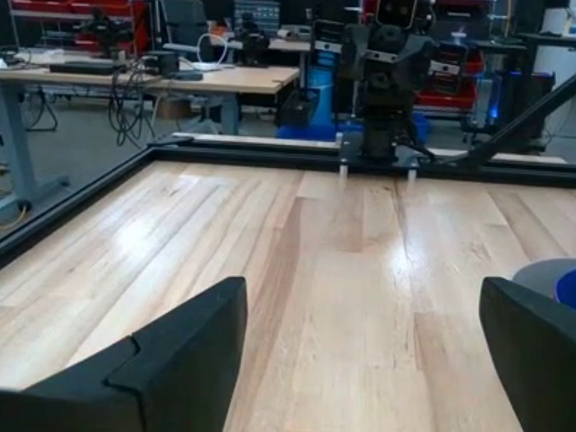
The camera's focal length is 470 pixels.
(1) So how far away from us is the point at [314, 165] in this picture? Reply in plain English.
Solution: The camera is separated from the point at [314, 165] by 77.7 cm.
(2) So how far away from us is the point at [64, 141] in this picture? Reply in plain English.
Solution: The camera is separated from the point at [64, 141] by 391.6 cm.
(3) So how far away from us is the point at [366, 157] in this picture? Reply in plain English.
Solution: The camera is separated from the point at [366, 157] by 76.2 cm.
(4) So how far away from us is the point at [343, 0] in this picture? Reply in plain English.
Solution: The camera is separated from the point at [343, 0] by 455.0 cm.
(5) So how far away from us is the point at [451, 322] in this picture? Reply in plain English.
Solution: The camera is separated from the point at [451, 322] by 39.7 cm.
